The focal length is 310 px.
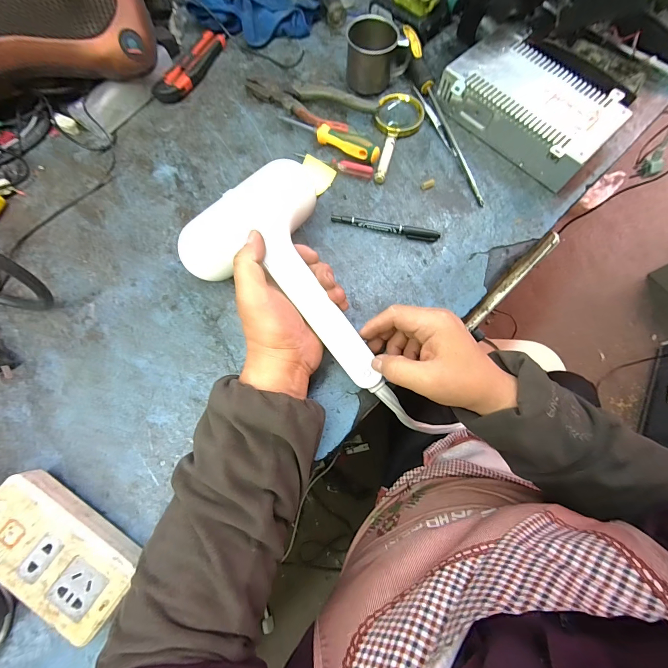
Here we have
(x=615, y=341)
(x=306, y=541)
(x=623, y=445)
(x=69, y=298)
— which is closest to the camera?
(x=623, y=445)

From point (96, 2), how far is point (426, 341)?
0.536 m

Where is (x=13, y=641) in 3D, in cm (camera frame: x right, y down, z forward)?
(-29.0, 27.9, 28.5)

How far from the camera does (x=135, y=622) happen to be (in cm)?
21.8

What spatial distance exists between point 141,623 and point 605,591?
295 millimetres

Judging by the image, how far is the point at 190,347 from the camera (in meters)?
0.360

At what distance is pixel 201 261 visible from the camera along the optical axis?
0.336m

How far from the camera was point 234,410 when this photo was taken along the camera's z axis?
25.3 cm

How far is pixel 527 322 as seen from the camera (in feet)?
4.126

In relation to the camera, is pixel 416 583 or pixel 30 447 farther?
pixel 30 447

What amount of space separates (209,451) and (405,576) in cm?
19.0

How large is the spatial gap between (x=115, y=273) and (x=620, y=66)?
0.777 m

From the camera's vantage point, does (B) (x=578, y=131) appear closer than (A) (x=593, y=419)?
No

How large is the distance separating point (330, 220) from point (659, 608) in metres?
0.418

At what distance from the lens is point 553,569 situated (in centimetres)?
19.2

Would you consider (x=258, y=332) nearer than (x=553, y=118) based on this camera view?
Yes

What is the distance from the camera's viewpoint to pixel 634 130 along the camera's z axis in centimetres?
45.4

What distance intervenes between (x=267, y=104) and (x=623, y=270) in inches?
58.76

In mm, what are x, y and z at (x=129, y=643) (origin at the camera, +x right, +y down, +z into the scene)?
(-138, 210, 213)

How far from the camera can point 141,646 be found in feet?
0.692

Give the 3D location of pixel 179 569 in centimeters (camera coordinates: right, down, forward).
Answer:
(-11.3, 17.3, 23.1)

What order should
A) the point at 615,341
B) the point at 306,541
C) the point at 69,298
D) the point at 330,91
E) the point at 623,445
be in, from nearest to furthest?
the point at 623,445 → the point at 69,298 → the point at 330,91 → the point at 306,541 → the point at 615,341

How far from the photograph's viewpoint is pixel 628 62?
1.531 ft
